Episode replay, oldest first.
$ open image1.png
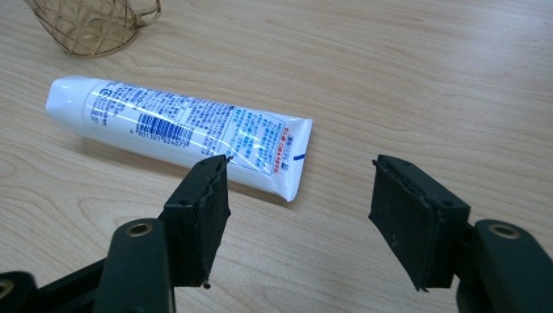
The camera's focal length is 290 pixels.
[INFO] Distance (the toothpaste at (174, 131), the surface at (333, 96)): 118 mm
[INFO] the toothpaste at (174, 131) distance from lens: 158 mm
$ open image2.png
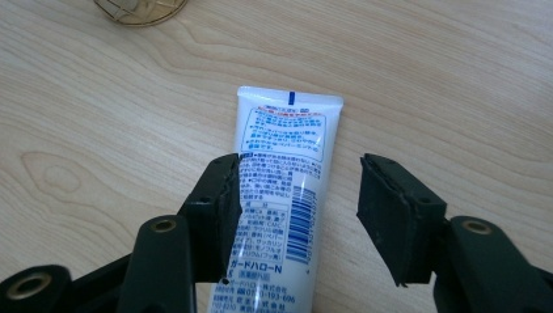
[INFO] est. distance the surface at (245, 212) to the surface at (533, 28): 226 mm
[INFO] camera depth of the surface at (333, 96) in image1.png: 214 mm
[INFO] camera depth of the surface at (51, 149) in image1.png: 187 mm
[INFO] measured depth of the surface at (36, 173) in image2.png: 162 mm
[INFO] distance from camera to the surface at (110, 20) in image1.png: 235 mm
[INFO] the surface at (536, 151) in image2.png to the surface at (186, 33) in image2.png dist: 228 mm
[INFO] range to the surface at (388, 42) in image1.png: 255 mm
